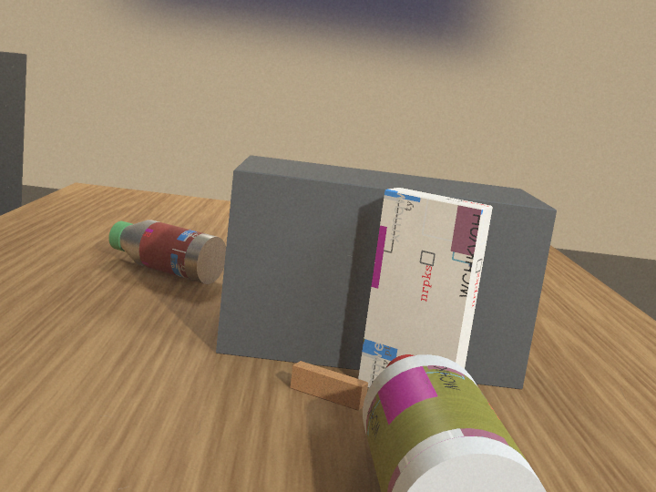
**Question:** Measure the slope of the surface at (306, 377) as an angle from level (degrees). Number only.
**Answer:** 90

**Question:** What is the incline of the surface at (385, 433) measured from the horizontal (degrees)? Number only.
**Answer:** 68

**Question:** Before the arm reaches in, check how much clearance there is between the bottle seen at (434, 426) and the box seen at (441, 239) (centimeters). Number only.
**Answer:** 3.1

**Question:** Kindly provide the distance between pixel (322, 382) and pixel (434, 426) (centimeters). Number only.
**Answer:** 17.3

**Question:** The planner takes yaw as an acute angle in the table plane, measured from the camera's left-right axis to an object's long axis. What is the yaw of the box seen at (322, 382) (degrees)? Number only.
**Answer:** 27

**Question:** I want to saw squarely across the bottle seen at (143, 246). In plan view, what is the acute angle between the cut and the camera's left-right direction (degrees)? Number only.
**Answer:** 63

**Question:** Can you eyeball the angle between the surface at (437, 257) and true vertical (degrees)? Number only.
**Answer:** 0

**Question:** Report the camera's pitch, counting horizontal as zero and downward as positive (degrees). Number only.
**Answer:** 12

